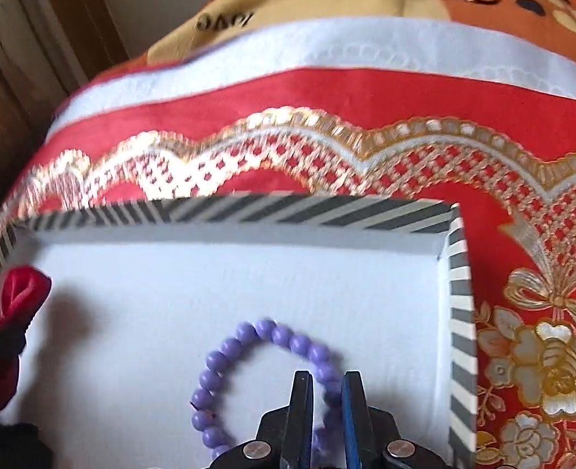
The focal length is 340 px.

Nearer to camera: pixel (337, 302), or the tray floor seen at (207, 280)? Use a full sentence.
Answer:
Checking pixel (337, 302) against the tray floor seen at (207, 280), the one with less depth is pixel (337, 302).
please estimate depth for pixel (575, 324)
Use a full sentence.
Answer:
Judging by eye, pixel (575, 324) is 11.7 centimetres from the camera.
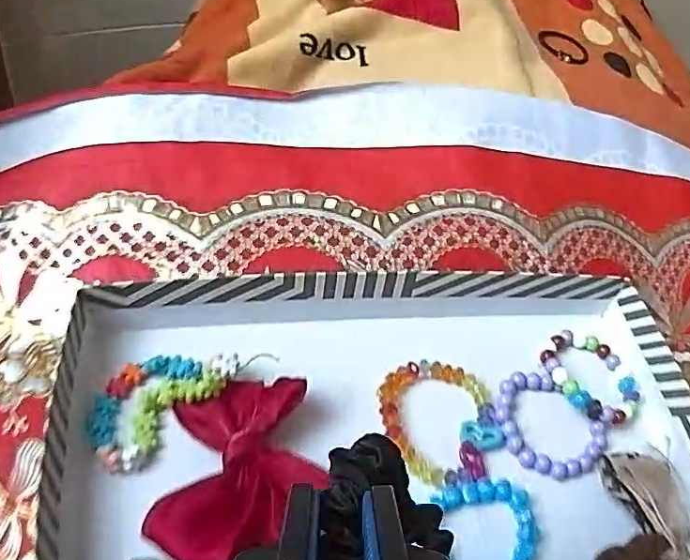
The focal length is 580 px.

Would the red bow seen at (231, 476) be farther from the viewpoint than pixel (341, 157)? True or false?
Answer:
false
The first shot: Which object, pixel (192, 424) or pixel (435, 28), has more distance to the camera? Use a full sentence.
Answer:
Of the pair pixel (192, 424) and pixel (435, 28), the one farther out is pixel (435, 28).
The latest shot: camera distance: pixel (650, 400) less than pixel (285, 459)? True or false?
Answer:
false
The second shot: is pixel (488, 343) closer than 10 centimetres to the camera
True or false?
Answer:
false
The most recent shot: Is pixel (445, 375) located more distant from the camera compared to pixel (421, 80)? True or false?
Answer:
false
